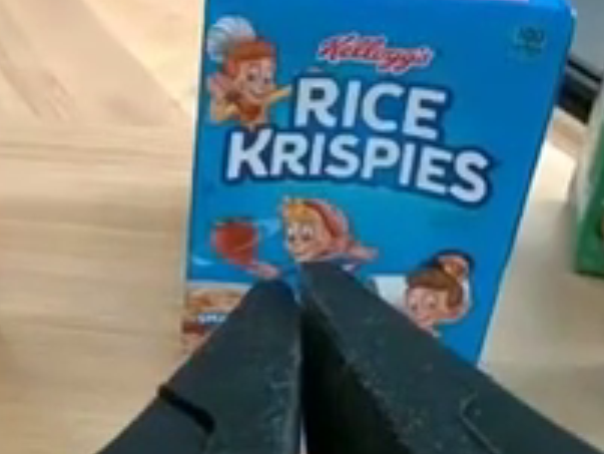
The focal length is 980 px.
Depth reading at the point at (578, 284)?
32.5 centimeters

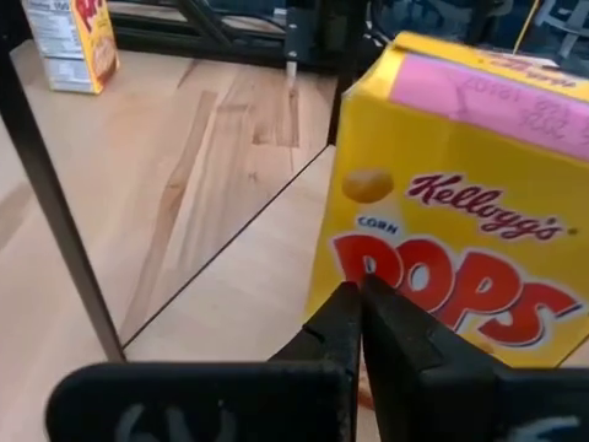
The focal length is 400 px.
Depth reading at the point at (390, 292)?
9.0 centimeters

